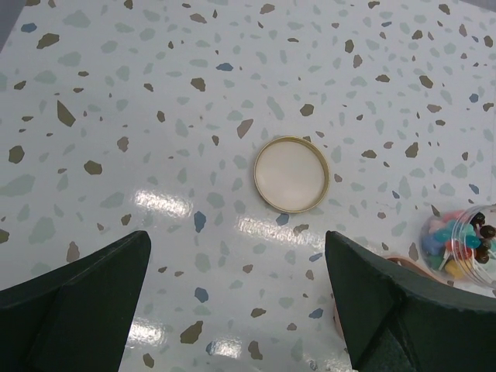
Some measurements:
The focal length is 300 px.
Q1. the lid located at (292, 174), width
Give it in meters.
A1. 0.085 m.

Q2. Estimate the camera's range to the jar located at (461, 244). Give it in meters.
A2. 0.307 m.

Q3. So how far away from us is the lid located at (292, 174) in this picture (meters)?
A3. 0.339 m.

